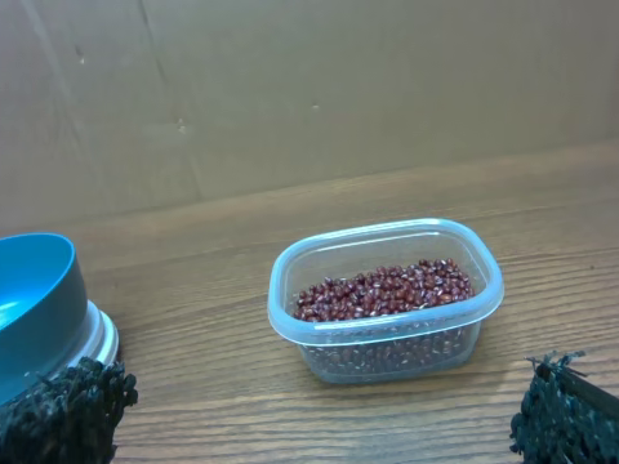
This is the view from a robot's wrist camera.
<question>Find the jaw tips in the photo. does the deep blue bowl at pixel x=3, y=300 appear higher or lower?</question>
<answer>Higher</answer>
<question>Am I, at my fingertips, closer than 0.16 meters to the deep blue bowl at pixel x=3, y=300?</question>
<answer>No</answer>
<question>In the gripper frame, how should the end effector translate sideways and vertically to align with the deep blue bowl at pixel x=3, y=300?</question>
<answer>Left by 0.293 meters; down by 0.141 meters</answer>
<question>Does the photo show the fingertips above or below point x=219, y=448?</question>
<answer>Above</answer>
